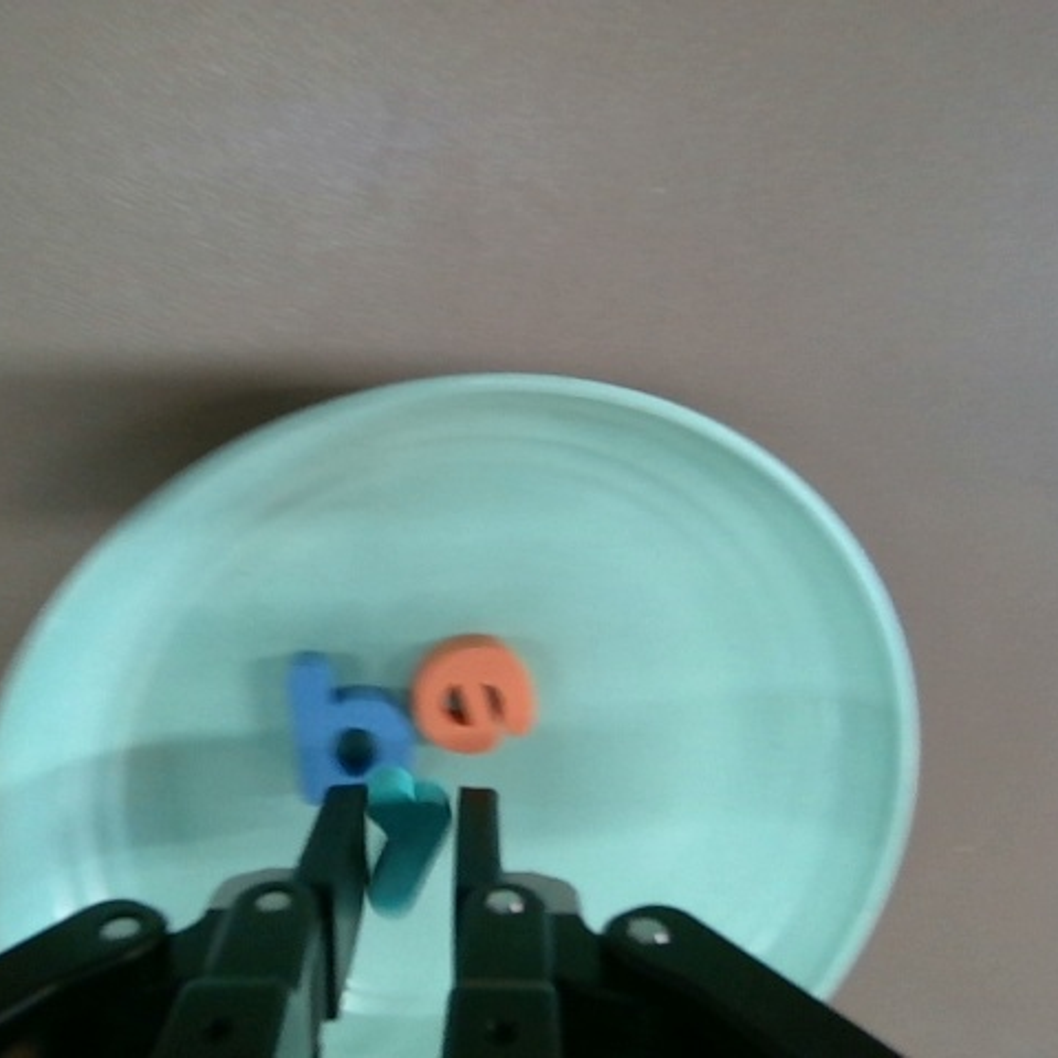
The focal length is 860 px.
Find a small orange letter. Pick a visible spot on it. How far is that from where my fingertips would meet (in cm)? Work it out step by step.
Where the fingertips would meet: at (418, 842), depth ≈ 16.4 cm
Small orange letter: at (472, 688), depth ≈ 18.3 cm
Forward = object depth - fingertip depth = 18.3 - 16.4 = 1.9 cm
Right of the fingertips ≈ 1.0 cm
Down from the fingertips ≈ -2.6 cm
Distance = sqrt(forward^2 + right^2 + down^2) = sqrt(1.9^2 + 1.0^2 + (-2.6)^2) = 3.4 cm
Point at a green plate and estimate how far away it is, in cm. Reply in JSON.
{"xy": [717, 765], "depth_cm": 20.4}
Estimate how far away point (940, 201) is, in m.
0.19
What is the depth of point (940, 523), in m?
0.21
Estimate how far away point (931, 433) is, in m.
0.20
